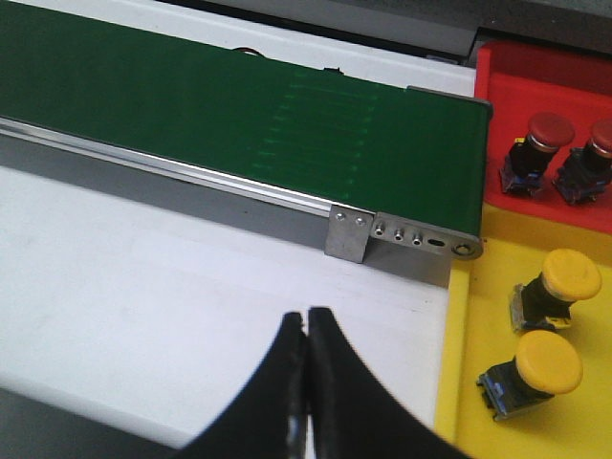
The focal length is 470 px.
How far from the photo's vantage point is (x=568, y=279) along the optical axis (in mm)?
312

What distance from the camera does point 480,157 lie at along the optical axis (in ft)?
1.26

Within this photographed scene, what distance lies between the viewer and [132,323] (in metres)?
0.36

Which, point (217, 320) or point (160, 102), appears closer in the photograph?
point (217, 320)

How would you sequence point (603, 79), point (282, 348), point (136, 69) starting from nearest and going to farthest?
point (282, 348) < point (136, 69) < point (603, 79)

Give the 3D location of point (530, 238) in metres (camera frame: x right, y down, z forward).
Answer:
(0.197, 0.017, 0.411)

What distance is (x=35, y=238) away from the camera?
40.5 cm

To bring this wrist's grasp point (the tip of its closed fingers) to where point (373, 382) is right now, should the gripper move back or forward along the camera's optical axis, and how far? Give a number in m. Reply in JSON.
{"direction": "back", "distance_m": 0.036}

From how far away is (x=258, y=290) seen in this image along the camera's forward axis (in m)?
0.39

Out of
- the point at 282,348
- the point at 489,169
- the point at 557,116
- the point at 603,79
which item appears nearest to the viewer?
the point at 282,348

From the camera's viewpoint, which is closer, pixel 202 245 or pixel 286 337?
pixel 286 337

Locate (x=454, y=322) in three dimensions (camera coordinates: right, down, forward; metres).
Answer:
(0.112, 0.077, 0.350)

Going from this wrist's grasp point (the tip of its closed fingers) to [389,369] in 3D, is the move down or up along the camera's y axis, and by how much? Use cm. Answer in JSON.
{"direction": "down", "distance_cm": 8.0}

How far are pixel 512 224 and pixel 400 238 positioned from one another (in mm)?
122

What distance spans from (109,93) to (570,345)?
0.40 meters

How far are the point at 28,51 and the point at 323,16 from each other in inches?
12.91

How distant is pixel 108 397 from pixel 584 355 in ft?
1.15

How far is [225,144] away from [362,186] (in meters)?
0.12

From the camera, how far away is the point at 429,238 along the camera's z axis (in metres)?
0.35

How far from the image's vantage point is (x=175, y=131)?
38.8 cm

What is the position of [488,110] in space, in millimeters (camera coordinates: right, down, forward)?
(164, -96, 419)

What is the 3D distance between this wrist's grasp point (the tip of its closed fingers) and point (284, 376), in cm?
3.5

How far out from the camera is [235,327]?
36.5cm

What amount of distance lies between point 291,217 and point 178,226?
0.331 feet

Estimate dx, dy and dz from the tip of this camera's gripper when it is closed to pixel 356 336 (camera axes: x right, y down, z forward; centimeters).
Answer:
(3.8, 5.9, 24.8)

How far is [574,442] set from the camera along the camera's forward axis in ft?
1.06

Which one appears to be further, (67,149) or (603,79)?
(603,79)
